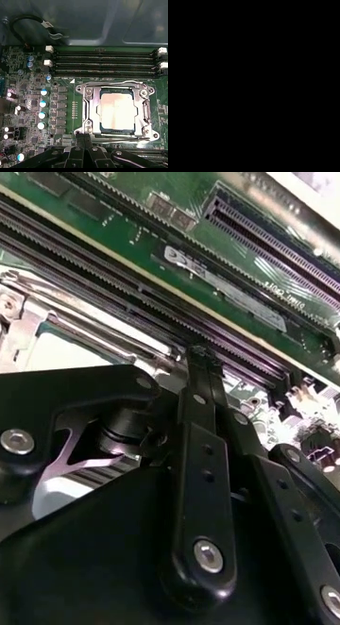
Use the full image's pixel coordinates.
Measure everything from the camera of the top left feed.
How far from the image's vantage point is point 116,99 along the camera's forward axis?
174mm

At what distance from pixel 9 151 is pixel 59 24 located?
0.157 meters

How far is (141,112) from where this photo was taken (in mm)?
173

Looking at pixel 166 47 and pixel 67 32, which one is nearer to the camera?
pixel 67 32

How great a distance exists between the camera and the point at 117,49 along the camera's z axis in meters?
0.199

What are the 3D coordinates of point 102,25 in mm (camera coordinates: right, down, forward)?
(22, -67, 164)

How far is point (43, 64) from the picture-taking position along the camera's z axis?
18.7 centimetres

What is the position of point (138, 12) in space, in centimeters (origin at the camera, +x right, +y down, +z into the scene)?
(5.4, -7.2, 14.3)

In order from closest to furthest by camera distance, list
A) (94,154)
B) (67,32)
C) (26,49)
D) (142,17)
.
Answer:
1. (94,154)
2. (142,17)
3. (67,32)
4. (26,49)

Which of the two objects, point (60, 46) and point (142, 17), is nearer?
point (142, 17)

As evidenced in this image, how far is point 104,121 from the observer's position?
16.8cm

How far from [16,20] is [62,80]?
0.288 ft

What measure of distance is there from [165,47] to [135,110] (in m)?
0.105

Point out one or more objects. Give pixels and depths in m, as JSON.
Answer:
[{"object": "bare green motherboard", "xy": [33, 101], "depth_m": 0.177}]

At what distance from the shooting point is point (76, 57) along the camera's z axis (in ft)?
0.635

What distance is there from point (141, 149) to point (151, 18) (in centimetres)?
14.8

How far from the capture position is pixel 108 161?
90mm

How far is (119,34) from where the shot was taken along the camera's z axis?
17.7 cm
